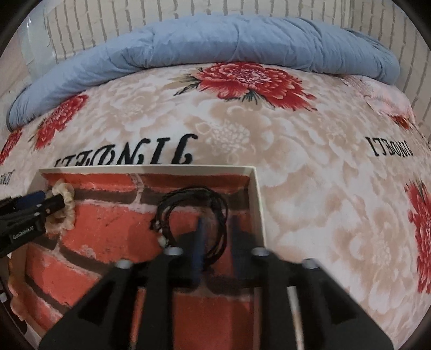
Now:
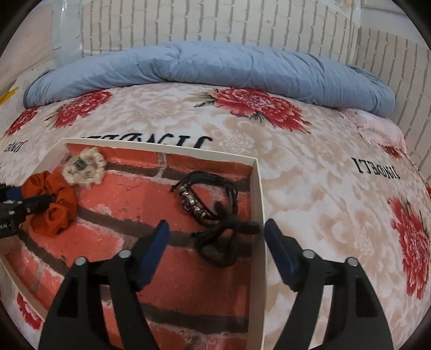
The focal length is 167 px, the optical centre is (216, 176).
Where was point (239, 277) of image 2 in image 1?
[240, 317]
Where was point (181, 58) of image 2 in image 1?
[155, 41]
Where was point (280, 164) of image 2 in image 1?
[285, 164]
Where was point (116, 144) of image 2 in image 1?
[86, 170]
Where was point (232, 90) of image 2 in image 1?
[218, 66]
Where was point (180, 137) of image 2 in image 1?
[159, 141]
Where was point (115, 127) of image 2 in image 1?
[89, 139]
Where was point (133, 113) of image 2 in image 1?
[107, 117]
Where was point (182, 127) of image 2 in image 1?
[160, 127]
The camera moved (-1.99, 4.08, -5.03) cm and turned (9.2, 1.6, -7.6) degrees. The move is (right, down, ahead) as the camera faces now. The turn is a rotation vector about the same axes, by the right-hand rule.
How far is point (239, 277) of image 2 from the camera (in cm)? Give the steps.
In image 1: (240, 317)
Lens distortion: too large to triangulate
Depth ~ 12.9 cm
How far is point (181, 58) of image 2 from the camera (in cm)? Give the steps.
In image 1: (155, 41)
Lens distortion: too large to triangulate
Depth ~ 43.7 cm
